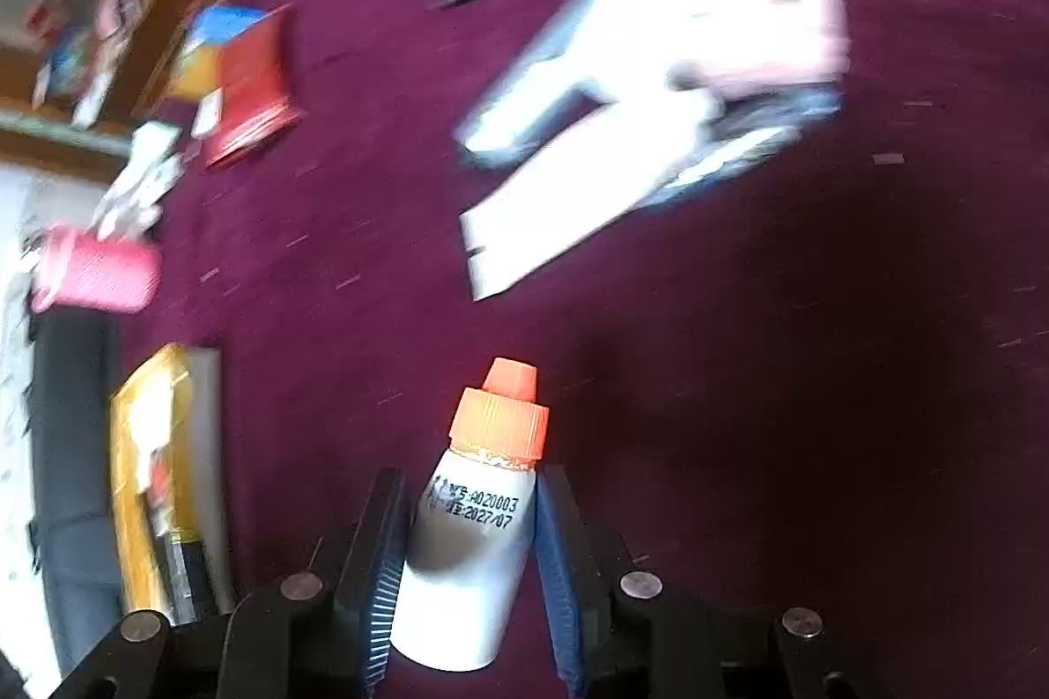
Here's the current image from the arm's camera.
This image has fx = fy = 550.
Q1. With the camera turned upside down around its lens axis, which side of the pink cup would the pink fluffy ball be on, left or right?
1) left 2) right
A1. 1)

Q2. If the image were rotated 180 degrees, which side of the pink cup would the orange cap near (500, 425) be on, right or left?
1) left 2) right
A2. 1)

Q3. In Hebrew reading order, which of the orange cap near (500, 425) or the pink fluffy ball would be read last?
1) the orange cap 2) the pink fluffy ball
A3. 1)

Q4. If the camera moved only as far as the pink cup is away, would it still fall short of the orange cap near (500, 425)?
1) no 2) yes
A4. 1)

